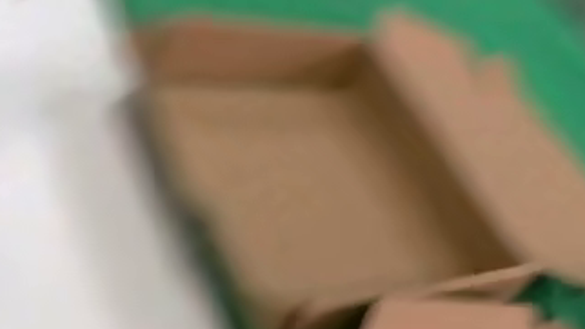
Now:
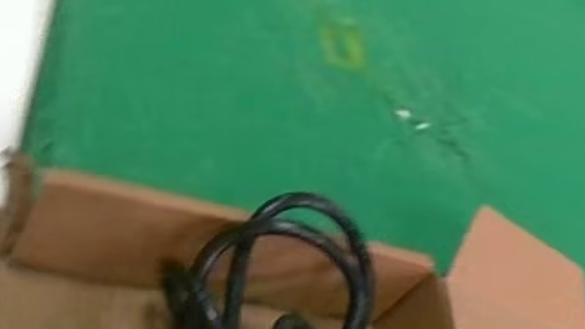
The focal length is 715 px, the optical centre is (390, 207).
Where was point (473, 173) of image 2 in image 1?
[378, 11]
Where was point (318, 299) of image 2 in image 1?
[314, 76]
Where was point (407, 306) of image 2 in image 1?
[364, 68]
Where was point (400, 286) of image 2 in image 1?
[356, 56]
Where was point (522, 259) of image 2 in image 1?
[421, 35]
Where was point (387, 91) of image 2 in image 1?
out of view
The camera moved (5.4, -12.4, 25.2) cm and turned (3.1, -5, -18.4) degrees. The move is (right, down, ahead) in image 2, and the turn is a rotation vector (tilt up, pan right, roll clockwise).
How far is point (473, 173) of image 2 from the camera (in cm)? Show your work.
Same point in image 1: (378, 11)
Lens distortion: small
Corrected for the turn = (378, 11) rotated by (-3.1, 5, 18.4) degrees = (495, 66)
Shift in y = 66 - 173 = -107 px
Pixels from centre = 66 - 207 = -141 px
Depth = (focal length * move down - pixels from centre * move ahead) / shift = (715 * (-12.4) - (-141) * 25.2) / (-107) = (-8866 - (-3553.2)) / (-107) = -5312.8 / (-107) = 49.7 cm
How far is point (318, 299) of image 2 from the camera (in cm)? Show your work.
Same point in image 1: (314, 76)
Lens distortion: small
Corrected for the turn = (314, 76) rotated by (-3.1, 5, 18.4) degrees = (415, 108)
Shift in y = 108 - 299 = -191 px
Pixels from centre = 108 - 207 = -99 px
Depth = (focal length * move down - pixels from centre * move ahead) / shift = (715 * (-12.4) - (-99) * 25.2) / (-191) = (-8866 - (-2494.8)) / (-191) = -6371.2 / (-191) = 33.4 cm
